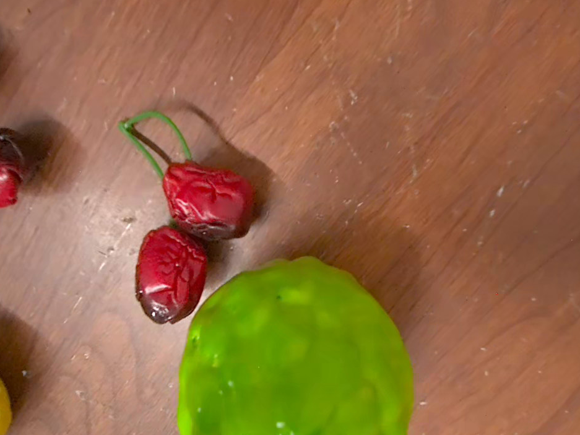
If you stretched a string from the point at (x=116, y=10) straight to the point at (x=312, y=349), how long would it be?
13.6 cm
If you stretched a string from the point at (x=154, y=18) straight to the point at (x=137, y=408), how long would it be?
15.0 cm
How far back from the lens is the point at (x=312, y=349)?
11.0 cm
